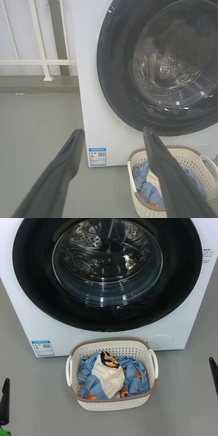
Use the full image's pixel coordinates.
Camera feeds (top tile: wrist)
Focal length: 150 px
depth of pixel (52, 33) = 106.0 centimetres
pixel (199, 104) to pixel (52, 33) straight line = 104.1 centimetres
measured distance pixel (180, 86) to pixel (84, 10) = 36.5 centimetres
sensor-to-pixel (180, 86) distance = 49.5 centimetres
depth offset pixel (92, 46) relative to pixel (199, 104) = -8.5 centimetres
